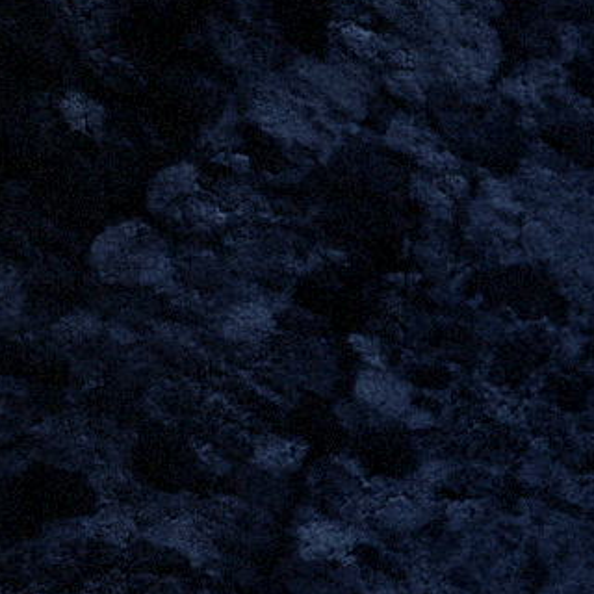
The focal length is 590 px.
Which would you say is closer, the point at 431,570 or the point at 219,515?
the point at 219,515

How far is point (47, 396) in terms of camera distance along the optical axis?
1.45 metres

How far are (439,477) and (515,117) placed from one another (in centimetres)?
107

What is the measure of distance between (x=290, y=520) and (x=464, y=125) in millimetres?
1186

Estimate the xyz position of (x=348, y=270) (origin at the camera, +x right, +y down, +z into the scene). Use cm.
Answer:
(15, -8, 160)

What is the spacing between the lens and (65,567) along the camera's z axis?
4.87 feet

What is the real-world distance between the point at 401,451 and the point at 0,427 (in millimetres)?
965

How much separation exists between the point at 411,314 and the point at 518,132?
0.64 m

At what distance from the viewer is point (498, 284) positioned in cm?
168

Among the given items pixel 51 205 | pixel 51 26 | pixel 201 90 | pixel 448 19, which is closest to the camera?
pixel 51 26

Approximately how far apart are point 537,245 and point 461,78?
0.54 m

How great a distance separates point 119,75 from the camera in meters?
1.29

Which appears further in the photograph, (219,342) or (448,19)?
(448,19)

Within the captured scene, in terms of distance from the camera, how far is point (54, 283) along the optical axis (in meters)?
1.39

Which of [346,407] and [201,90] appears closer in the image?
[201,90]

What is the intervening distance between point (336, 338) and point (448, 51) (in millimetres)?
882

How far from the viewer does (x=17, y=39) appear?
3.77 feet

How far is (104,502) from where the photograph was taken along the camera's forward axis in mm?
1497

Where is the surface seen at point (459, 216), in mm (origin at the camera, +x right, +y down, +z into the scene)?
(473, -234, 1653)

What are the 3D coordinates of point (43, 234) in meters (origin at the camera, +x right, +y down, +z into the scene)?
(-0.52, -0.13, 1.33)

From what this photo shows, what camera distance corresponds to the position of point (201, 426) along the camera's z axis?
1.53 meters

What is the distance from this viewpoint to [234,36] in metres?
1.43

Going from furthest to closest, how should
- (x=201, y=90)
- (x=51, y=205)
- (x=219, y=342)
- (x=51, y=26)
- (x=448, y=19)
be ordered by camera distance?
1. (x=448, y=19)
2. (x=219, y=342)
3. (x=201, y=90)
4. (x=51, y=205)
5. (x=51, y=26)
